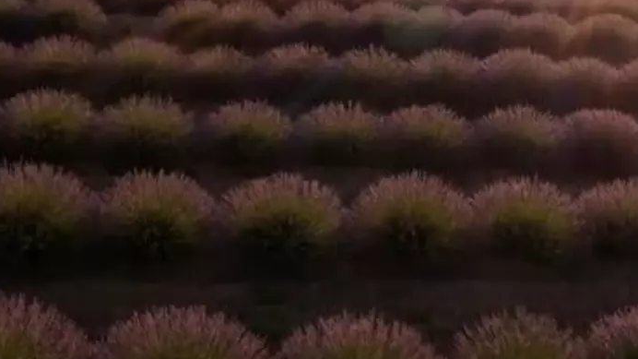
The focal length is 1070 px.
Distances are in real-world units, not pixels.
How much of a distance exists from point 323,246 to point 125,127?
2702 millimetres

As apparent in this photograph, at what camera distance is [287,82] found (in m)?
11.0

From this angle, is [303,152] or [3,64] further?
[3,64]

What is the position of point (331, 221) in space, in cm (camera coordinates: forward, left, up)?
(691, -8, -27)

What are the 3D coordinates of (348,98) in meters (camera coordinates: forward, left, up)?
(10.83, -0.29, 0.82)

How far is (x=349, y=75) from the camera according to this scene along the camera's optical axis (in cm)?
1100

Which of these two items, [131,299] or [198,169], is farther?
[198,169]

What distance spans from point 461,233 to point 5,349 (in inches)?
135

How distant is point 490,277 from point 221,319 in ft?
7.48

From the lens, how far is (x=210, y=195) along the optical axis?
7.99 meters

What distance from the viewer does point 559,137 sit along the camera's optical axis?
933cm

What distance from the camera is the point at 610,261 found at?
23.7 ft

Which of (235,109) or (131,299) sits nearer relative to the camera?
(131,299)

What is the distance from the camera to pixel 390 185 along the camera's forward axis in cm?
733

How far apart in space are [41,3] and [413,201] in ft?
26.7

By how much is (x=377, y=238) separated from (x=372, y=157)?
6.49ft

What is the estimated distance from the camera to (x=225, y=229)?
22.9 ft

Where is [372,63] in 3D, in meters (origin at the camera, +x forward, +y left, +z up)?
(11.17, -0.55, 1.21)

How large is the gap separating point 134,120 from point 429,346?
4208mm

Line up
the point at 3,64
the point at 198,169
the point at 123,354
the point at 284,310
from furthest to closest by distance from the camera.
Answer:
the point at 3,64 > the point at 198,169 > the point at 284,310 > the point at 123,354

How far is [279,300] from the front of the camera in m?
6.33

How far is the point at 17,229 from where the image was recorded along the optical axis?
6.59 metres

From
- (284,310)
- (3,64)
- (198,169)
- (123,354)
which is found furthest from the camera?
(3,64)
